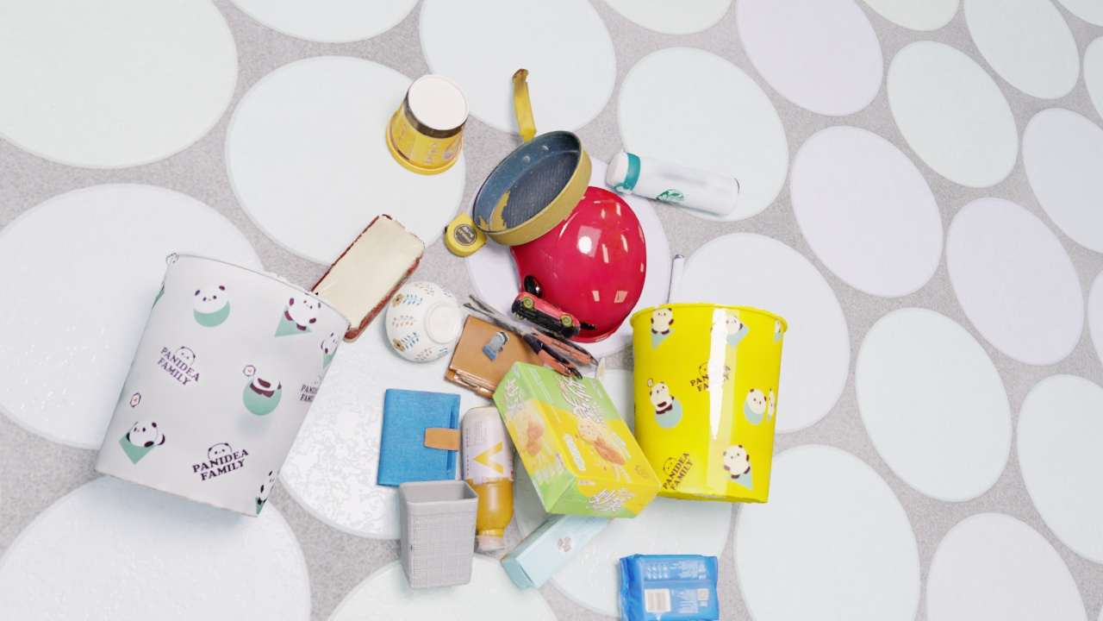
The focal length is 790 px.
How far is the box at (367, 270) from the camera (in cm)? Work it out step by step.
Opposite edges: (424, 244), (344, 336)
Real size across the view ~ 16.8 cm
Size in the image = sqrt((424 - 344)**2 + (336 - 244)**2) = 122 px
Distance = focal length * real size / size in the image = 790 * 16.8 / 122 = 108.8 cm
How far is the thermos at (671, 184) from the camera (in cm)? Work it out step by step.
Opposite edges: (608, 168), (737, 200)
Real size across the view ~ 22.4 cm
Size in the image = sqrt((737 - 608)**2 + (200 - 168)**2) = 133 px
Distance = focal length * real size / size in the image = 790 * 22.4 / 133 = 133.1 cm
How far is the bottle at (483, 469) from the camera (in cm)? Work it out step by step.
Opposite edges: (487, 406), (487, 551)
Real size across the view ~ 19.7 cm
Size in the image = 551 - 406 = 145 px
Distance = focal length * real size / size in the image = 790 * 19.7 / 145 = 107.3 cm
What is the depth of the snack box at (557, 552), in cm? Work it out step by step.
Opposite edges: (519, 588), (598, 517)
Real size across the view ~ 14.5 cm
Size in the image = sqrt((598 - 519)**2 + (588 - 517)**2) = 106 px
Distance = focal length * real size / size in the image = 790 * 14.5 / 106 = 108.1 cm
